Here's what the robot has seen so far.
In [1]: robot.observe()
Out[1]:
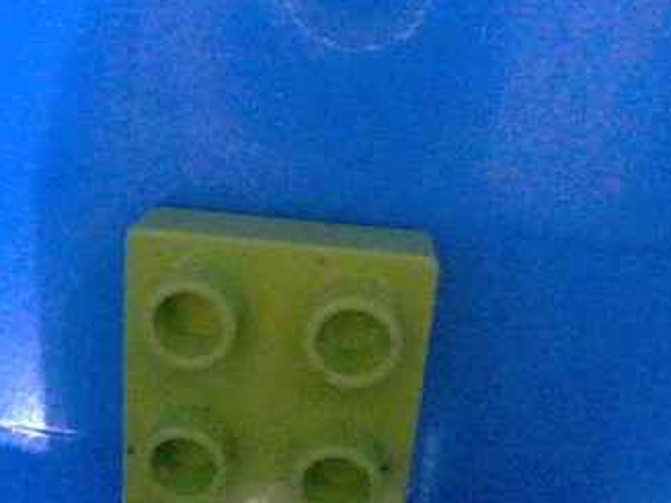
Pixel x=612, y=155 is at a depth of 3.4 inches.
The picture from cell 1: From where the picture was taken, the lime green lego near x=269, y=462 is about 3.4 inches away.
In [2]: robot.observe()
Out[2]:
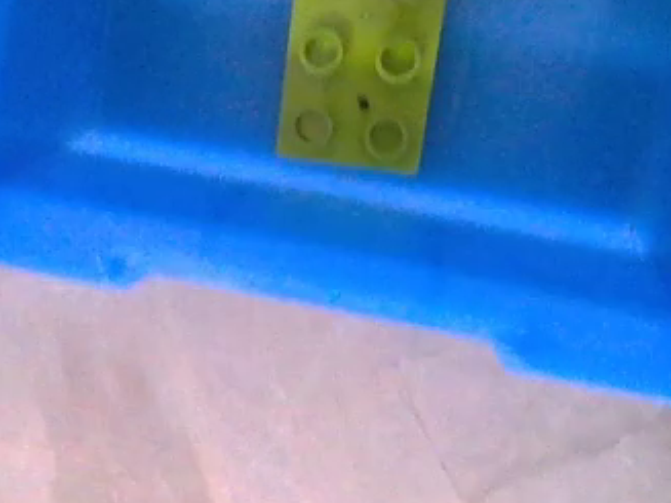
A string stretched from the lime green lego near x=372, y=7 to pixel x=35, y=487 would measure 6.2 inches.
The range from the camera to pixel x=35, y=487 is 8.6 inches.
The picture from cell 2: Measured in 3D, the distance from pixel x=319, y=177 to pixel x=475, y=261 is 2.0 inches.
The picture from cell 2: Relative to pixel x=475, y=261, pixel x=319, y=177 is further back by 1.5 inches.
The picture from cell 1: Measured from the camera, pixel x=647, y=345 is 3.6 inches away.
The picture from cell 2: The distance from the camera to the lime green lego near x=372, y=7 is 6.7 inches.
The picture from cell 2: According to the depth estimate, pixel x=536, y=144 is 7.2 inches from the camera.
